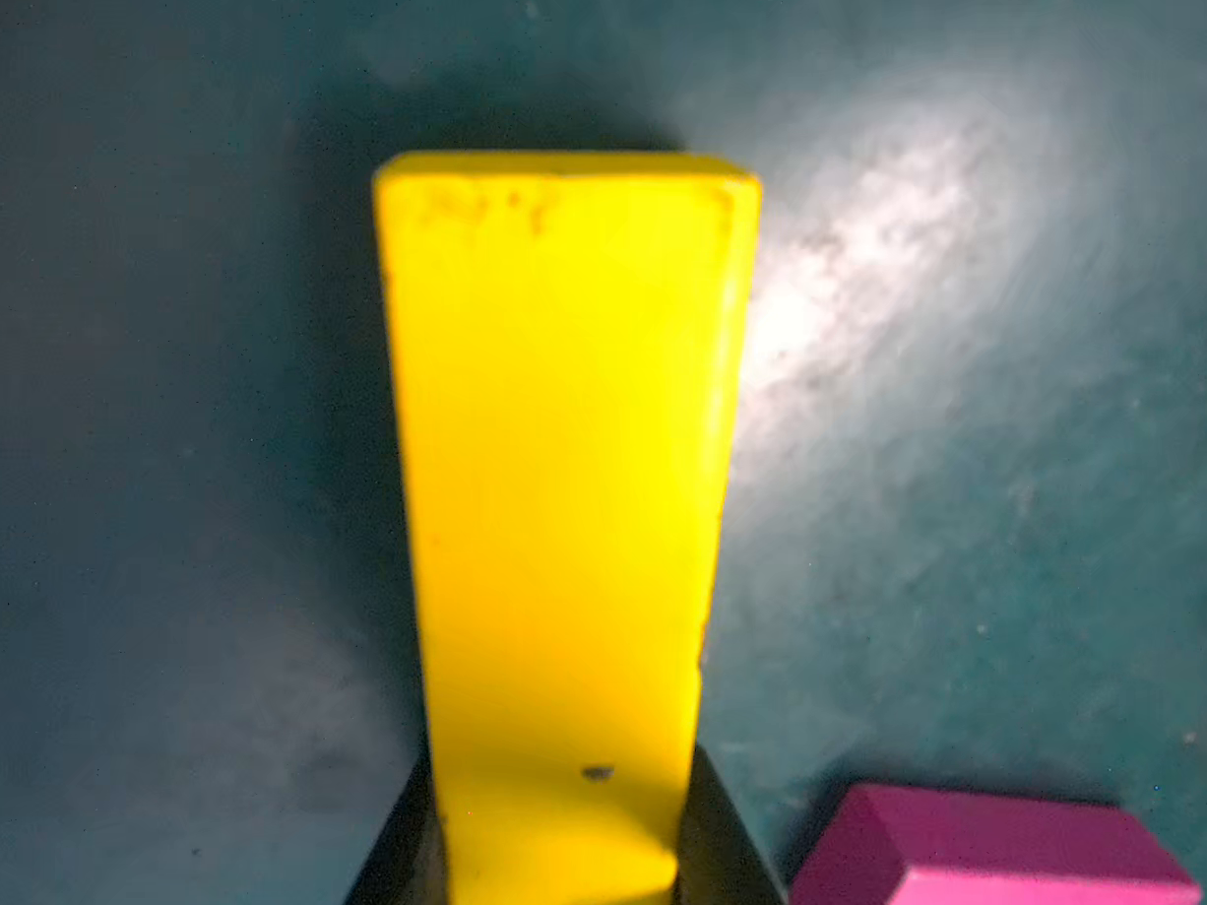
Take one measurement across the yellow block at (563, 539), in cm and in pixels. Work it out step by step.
True size ≈ 2.9 cm
Opposite edges: (411, 539), (717, 539)
Size in pixels = 717 - 411 = 306 px
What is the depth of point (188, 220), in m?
0.062
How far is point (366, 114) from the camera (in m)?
0.060
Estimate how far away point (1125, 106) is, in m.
0.068
